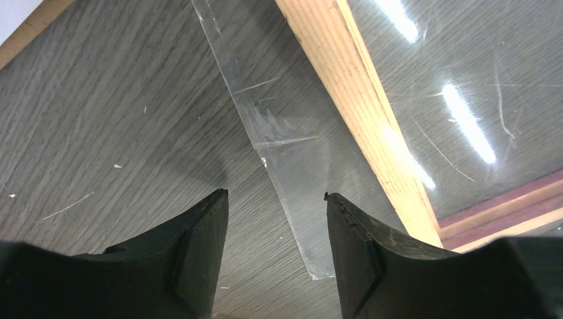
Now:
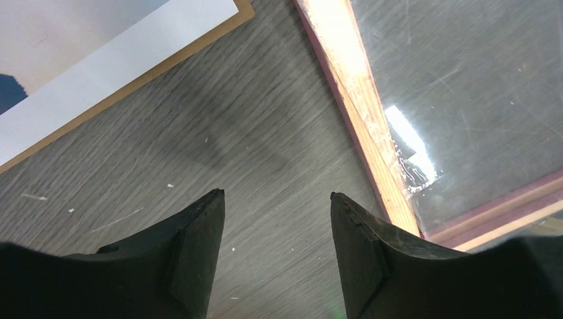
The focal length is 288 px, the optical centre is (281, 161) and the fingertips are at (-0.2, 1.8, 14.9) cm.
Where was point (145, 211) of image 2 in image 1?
[96, 195]
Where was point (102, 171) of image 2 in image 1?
[31, 150]
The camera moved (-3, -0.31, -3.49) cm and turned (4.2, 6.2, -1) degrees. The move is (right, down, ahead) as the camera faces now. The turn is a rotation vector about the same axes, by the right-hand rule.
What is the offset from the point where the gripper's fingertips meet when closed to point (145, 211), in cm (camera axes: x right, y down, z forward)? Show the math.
Same point in image 1: (96, 195)
Lens distortion: small
Corrected for the turn = (96, 195) rotated by (-4.2, -6.2, 1) degrees = (45, 217)
Shift in x = 45 - 145 = -100 px
Pixels from centre = 45 - 281 = -236 px
Depth = (focal length · move right - pixels from centre · move ahead) / shift = (288 · (-3) - (-236) · (-3.49)) / (-100) = (-864 - 823.64) / (-100) = -1687.64 / (-100) = 16.9 cm
Right of the camera = (x - centre x) · depth / focal length = (145 - 281) · 16.9 / 288 = -8.0 cm
Down from the camera = (y - centre y) · depth / focal length = (211 - 161) · 16.9 / 288 = 2.9 cm
Offset = (right, down, depth) - fingertips = (-8.0, 2.9, 16.9) - (-0.2, 1.8, 14.9) = (-7.8, 1.1, 2.0) cm
Is that point where the fingertips would close? no
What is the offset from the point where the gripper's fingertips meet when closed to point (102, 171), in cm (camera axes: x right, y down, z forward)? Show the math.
Same point in image 1: (31, 150)
Lens distortion: small
Corrected for the turn = (31, 150) rotated by (-4.2, -6.2, 1) degrees = (-29, 166)
Shift in x = -29 - 102 = -131 px
Pixels from centre = -29 - 281 = -310 px
Depth = (focal length · move right - pixels from centre · move ahead) / shift = (288 · (-3) - (-310) · (-3.49)) / (-131) = (-864 - 1081.9) / (-131) = -1945.9 / (-131) = 14.9 cm
Right of the camera = (x - centre x) · depth / focal length = (102 - 281) · 14.9 / 288 = -9.3 cm
Down from the camera = (y - centre y) · depth / focal length = (171 - 161) · 14.9 / 288 = 0.5 cm
Offset = (right, down, depth) - fingertips = (-9.3, 0.5, 14.9) - (-0.2, 1.8, 14.9) = (-9.1, -1.3, 0.0) cm
Is that point where the fingertips would close? no
